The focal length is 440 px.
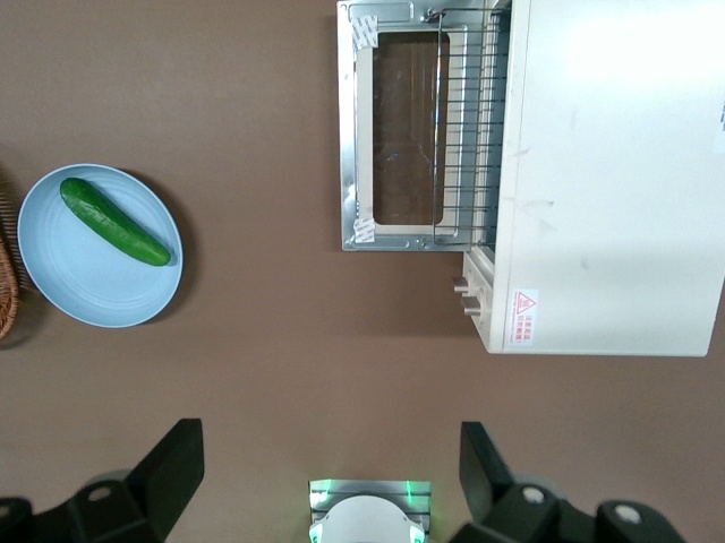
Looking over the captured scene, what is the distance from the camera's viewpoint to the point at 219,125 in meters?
0.562

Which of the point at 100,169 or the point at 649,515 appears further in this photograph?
the point at 100,169

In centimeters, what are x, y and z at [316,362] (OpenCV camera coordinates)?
(-7.6, 13.4, 64.9)

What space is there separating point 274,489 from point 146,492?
0.689m

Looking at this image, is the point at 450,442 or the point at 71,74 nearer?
the point at 71,74

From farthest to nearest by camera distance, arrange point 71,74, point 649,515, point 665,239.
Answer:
1. point 71,74
2. point 665,239
3. point 649,515

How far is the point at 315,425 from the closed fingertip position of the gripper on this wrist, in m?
0.560

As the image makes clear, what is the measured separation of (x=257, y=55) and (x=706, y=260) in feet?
1.737

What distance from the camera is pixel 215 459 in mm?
702

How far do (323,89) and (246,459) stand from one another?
57.2 centimetres

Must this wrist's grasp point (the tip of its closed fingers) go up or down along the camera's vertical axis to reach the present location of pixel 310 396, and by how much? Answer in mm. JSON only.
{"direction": "down", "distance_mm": 136}

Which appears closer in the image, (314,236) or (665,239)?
(665,239)

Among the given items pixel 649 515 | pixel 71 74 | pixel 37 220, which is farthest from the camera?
pixel 37 220

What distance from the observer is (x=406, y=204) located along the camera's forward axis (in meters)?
0.584

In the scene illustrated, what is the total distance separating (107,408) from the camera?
0.684 metres

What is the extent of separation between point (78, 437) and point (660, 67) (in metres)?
0.896

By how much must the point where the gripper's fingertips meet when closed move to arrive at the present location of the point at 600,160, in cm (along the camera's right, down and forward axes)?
(20.2, -14.6, 20.3)

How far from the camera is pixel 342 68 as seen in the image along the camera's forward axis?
19.80 inches

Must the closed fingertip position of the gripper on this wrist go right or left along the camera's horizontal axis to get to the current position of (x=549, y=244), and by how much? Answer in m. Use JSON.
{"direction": "right", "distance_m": 0.168}

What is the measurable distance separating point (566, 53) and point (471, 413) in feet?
1.653

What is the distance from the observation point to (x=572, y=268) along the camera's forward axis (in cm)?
38.3

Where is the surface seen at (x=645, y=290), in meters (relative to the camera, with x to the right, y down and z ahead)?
(0.247, 0.016, 0.386)

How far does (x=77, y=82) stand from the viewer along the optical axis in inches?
21.78

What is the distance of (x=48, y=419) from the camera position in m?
0.694

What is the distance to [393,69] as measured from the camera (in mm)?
541

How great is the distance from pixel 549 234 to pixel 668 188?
0.102 metres

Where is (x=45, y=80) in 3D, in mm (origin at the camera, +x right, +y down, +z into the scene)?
(-412, -246, 554)
